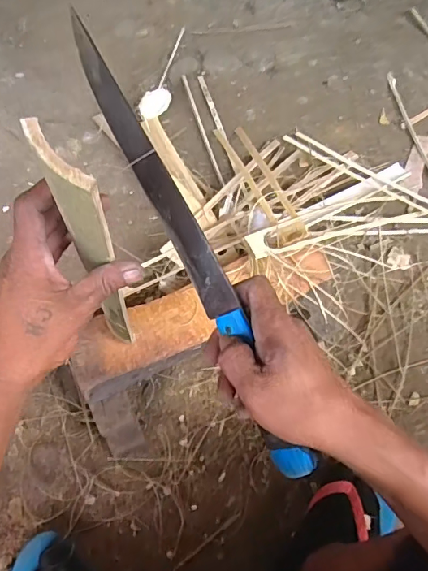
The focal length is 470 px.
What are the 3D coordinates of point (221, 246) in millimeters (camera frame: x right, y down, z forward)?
(13, -74, 882)

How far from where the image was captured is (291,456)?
348 millimetres

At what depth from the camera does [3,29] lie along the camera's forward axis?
4.069ft

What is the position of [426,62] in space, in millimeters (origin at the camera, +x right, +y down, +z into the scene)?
(576, -606, 1264)

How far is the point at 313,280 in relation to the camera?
30.83 inches

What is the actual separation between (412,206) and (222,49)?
647 mm

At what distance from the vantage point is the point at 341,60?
1212 millimetres

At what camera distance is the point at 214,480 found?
0.705m

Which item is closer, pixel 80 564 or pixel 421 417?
pixel 80 564

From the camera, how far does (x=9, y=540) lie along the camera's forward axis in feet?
2.119

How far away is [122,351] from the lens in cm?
67.6

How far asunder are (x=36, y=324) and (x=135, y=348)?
1.268 ft

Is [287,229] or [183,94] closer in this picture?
[287,229]

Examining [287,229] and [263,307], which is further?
[287,229]

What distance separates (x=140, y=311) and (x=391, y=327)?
46.0 centimetres

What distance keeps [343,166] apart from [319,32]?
472 millimetres

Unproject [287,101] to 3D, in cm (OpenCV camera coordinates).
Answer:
(18.5, -46.2, 116.6)

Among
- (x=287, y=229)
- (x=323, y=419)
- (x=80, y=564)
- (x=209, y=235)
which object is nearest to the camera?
(x=323, y=419)

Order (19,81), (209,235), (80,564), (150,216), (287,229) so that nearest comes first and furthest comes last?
1. (80,564)
2. (287,229)
3. (209,235)
4. (150,216)
5. (19,81)

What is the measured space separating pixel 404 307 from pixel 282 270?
0.297 meters

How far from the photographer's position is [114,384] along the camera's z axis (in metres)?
0.681

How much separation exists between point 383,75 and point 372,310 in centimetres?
68.4

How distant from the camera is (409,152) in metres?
1.104
